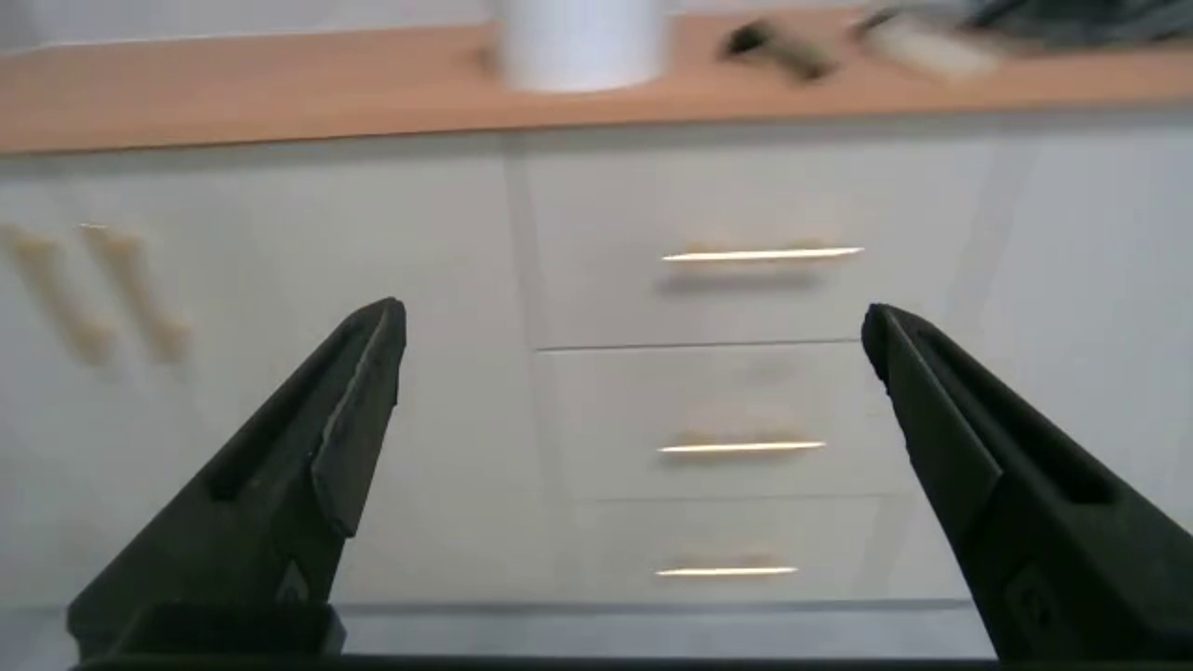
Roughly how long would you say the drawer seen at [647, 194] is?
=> roughly 15.1 inches
